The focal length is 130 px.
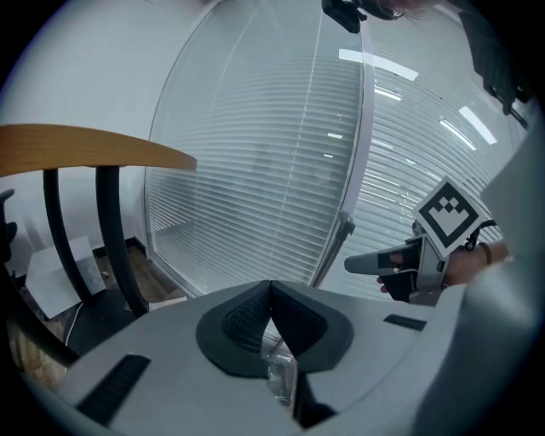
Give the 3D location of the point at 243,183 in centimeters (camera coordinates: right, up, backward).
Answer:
(-9.2, 11.1, -40.2)

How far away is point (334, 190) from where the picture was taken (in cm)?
31.6

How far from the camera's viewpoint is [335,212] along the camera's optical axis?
1.061 ft

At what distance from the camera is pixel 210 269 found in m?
0.550

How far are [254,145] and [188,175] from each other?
0.322m

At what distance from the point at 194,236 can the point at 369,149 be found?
2.346ft

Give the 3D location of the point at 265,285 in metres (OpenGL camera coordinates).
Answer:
(-0.005, -0.054, -0.095)

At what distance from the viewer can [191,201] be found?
0.499 metres

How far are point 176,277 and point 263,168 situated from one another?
2.808 feet

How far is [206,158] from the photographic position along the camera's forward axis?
0.431 meters

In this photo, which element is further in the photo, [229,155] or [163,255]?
[163,255]

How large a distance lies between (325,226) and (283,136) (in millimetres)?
284

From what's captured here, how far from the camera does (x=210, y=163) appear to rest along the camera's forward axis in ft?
1.407

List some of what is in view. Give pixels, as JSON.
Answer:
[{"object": "handle", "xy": [334, 249]}]

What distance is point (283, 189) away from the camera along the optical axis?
363 millimetres

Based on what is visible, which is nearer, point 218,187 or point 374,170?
point 374,170

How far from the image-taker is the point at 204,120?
405 millimetres

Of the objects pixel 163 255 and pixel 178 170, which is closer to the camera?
pixel 178 170
